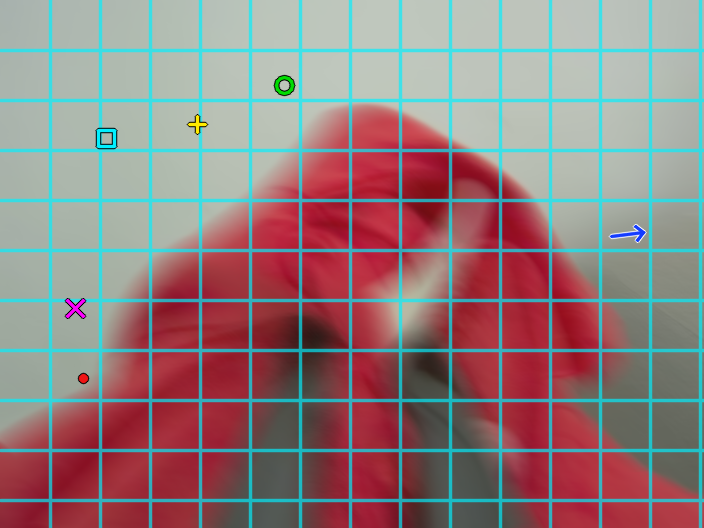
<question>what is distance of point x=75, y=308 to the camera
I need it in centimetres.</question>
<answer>65.6 centimeters</answer>
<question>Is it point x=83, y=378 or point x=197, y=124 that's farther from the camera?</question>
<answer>point x=83, y=378</answer>
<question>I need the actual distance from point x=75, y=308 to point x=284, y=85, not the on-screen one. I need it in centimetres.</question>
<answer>39.0 centimeters</answer>
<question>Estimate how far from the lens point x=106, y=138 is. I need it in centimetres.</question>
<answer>57.2 centimeters</answer>
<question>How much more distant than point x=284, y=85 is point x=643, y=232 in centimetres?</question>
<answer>38.2 centimeters</answer>
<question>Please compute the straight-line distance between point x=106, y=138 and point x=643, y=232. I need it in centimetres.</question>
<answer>94.9 centimeters</answer>
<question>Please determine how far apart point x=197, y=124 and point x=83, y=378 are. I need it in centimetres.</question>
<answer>39.4 centimeters</answer>
